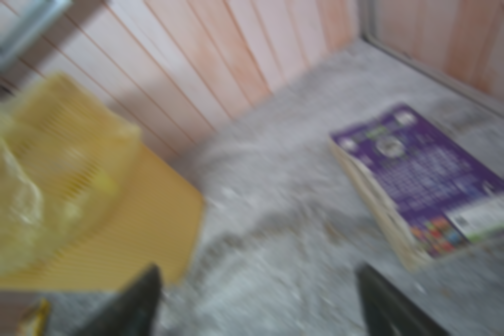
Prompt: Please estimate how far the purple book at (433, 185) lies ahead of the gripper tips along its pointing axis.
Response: 0.135 m

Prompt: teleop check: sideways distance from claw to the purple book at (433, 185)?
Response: 0.211 m right

